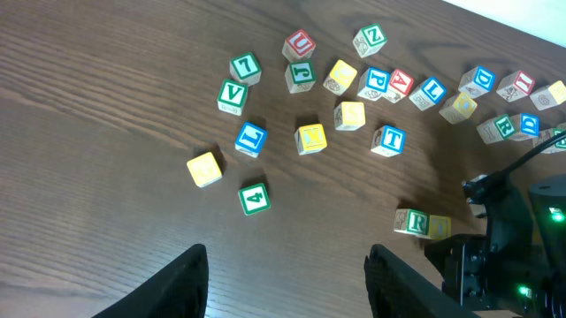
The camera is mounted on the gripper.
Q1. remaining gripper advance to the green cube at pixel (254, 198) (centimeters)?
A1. 20.5 centimeters

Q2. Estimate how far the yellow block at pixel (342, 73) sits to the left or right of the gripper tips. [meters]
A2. 0.075 meters to the right

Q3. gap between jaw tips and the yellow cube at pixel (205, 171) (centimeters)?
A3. 24.6 centimeters

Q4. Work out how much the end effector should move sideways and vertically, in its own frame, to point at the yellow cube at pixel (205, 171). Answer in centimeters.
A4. 8.9 centimeters to the left; 8.3 centimeters down

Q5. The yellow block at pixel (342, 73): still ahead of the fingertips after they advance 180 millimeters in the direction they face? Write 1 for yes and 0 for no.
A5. 1

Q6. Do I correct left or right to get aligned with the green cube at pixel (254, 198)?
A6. left

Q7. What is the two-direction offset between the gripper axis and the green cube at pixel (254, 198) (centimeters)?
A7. 3.5 centimeters to the left; 11.2 centimeters down

